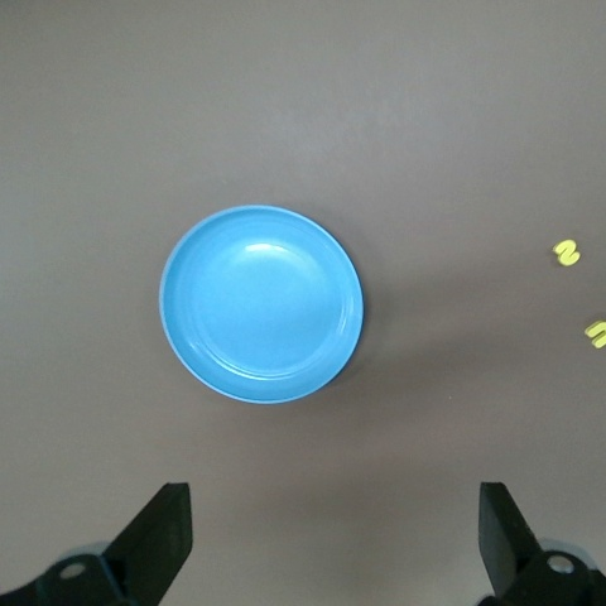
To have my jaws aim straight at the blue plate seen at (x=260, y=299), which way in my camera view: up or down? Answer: Up.
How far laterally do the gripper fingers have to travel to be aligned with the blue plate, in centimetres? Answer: Left by 9.8 centimeters.
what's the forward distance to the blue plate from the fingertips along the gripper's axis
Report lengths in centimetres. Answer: 33.6 centimeters.
